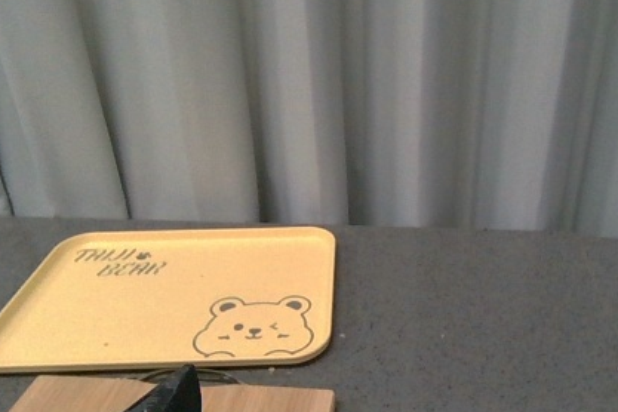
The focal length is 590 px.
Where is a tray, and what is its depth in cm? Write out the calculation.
Pixel: (200, 297)
Edge pixels: (8, 304), (332, 294)
Apparent size = √((332 − 8)² + (304 − 294)²) = 324 px
Physical size ≈ 31.8 cm
Distance = focal length × physical size / apparent size = 590 × 31.8 / 324 = 57.9 cm
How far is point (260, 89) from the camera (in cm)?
67.9
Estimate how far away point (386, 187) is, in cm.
73.8
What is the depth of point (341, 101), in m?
0.679
